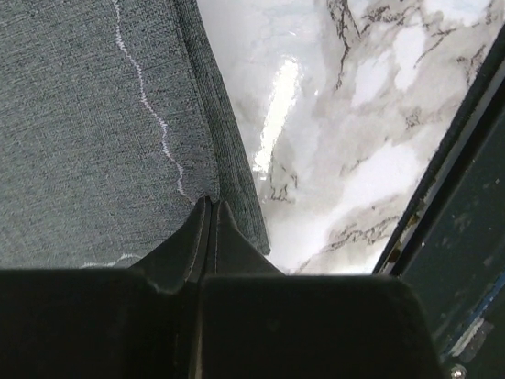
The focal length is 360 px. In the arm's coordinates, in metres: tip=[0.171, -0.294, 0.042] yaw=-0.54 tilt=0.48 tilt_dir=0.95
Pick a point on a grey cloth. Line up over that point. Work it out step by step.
Grey cloth: at (83, 131)
Going straight down, the gripper lands at: (214, 184)
Error right in the picture ≈ -0.058 m
Error up in the picture ≈ 0.026 m
Picture right, in the arm's axes = (cos(yaw), sin(yaw)) = (cos(-0.54), sin(-0.54)) = (0.858, -0.514)
Picture up, in the arm's axes = (-sin(yaw), cos(yaw)) = (0.514, 0.858)
Move = error right × picture right + error up × picture up = -0.058 × (0.858, -0.514) + 0.026 × (0.514, 0.858) = (-0.036, 0.052) m
Target = tip + move = (0.171, -0.294) + (-0.036, 0.052) = (0.135, -0.242) m
Length of the move = √((-0.036)² + 0.052²) = 0.063 m
Lined up to begin with (within 0.02 m)? 0.063 ≥ 0.02, so no
